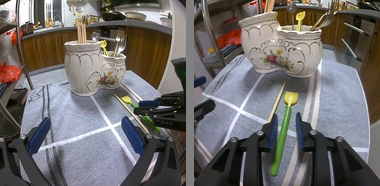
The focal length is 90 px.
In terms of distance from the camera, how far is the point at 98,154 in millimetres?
120

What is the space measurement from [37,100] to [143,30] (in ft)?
2.24

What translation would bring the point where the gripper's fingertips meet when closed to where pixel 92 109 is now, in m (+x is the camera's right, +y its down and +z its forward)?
(0.011, 0.002, 0.070)

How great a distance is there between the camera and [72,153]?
0.12 meters

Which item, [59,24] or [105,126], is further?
[59,24]

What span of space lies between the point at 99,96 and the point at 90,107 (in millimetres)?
48

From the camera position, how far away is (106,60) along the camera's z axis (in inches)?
8.22

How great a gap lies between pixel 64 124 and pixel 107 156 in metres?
0.10

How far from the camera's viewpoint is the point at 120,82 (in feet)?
0.80

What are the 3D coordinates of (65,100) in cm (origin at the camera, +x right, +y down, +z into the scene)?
(-7.0, 2.0, 21.6)

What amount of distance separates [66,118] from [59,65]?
1.59 meters

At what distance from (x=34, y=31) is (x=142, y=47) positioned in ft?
6.73

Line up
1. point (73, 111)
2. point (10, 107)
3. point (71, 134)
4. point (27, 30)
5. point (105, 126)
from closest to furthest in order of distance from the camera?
point (71, 134) < point (105, 126) < point (73, 111) < point (10, 107) < point (27, 30)

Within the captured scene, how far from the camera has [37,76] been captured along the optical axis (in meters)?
1.36

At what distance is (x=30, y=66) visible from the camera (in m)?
1.27

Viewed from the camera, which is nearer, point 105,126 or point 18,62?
point 105,126

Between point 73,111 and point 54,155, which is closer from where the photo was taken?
point 54,155

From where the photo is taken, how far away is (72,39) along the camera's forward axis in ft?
4.39

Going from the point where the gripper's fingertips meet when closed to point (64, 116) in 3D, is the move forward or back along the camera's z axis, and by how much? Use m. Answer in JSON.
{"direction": "forward", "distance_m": 0.047}

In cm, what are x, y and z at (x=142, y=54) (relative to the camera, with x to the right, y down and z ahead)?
(34.5, -26.8, 49.7)

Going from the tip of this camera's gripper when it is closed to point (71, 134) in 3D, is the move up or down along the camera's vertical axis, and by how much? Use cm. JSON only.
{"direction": "down", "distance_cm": 4.1}

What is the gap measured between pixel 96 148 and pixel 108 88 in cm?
17.4

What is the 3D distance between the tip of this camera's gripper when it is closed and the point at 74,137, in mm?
51

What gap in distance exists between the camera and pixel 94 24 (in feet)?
2.78

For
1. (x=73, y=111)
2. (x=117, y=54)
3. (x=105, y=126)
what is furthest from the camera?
(x=117, y=54)

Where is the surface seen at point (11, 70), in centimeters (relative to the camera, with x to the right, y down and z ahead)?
(-53.0, -15.1, 38.0)

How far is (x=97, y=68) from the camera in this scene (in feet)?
0.61
